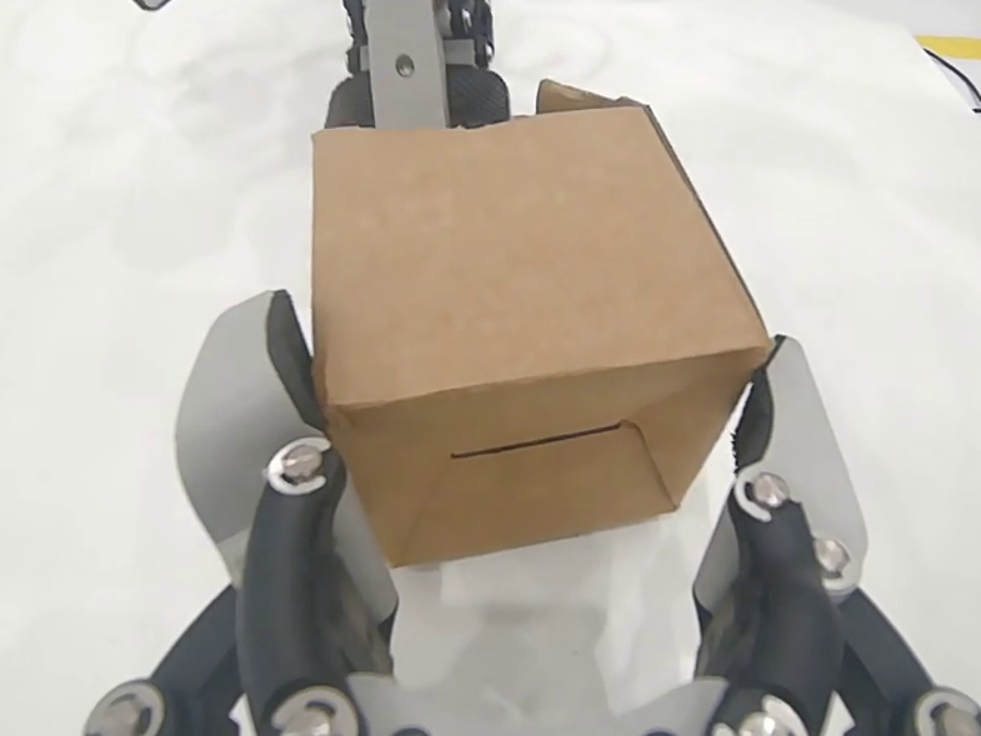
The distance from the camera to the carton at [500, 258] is 11.4 cm.
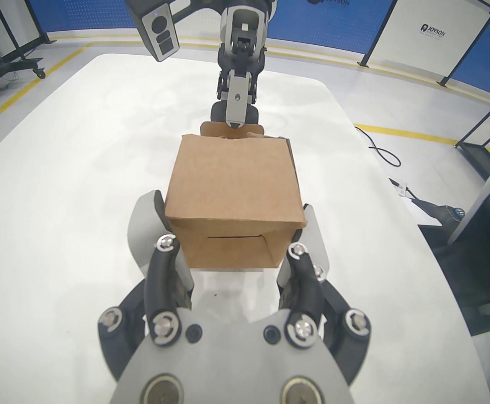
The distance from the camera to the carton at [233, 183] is 11.9 cm.
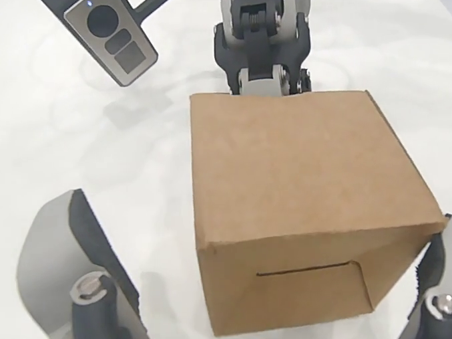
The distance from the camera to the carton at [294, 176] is 10.9 cm.
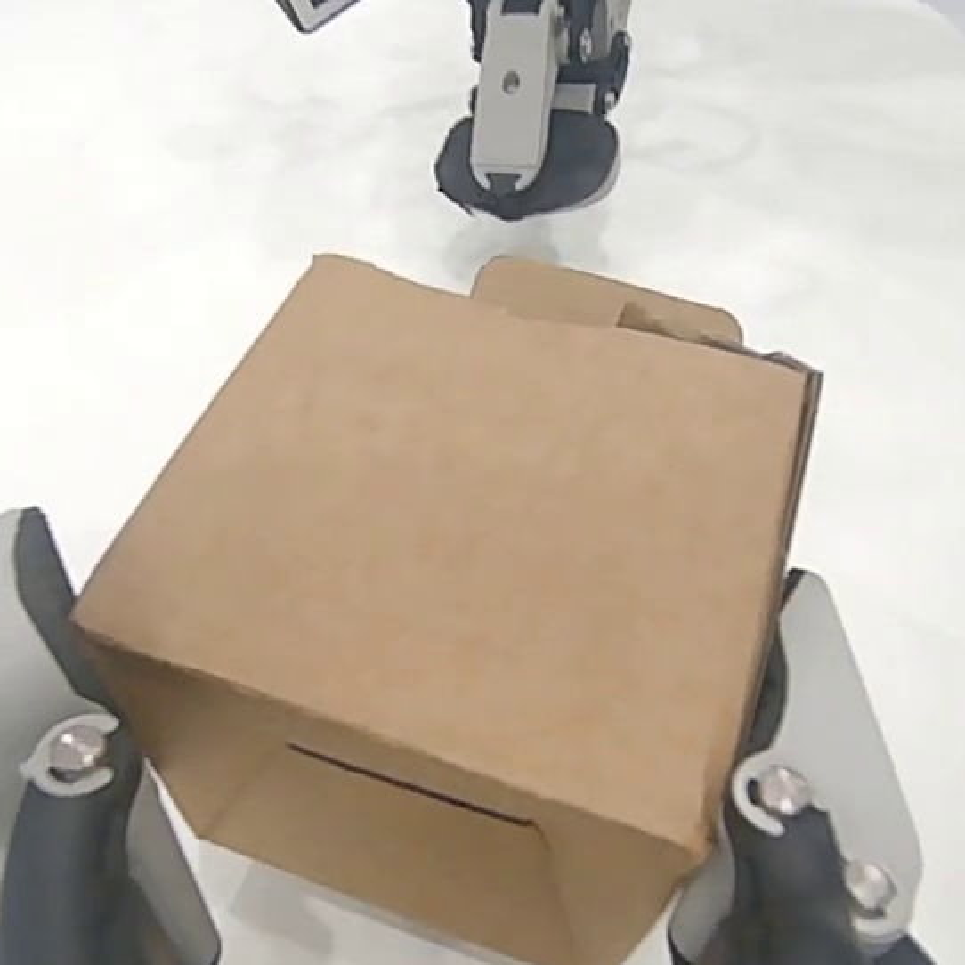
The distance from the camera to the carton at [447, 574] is 10.3 cm.
